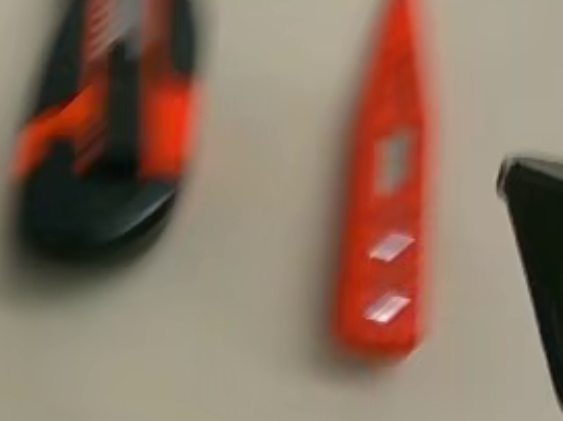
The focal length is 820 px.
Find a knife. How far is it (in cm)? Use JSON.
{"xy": [115, 110], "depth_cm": 17.5}
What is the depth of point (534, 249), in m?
0.091
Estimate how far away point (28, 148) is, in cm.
17.7
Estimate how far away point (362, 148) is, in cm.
18.3
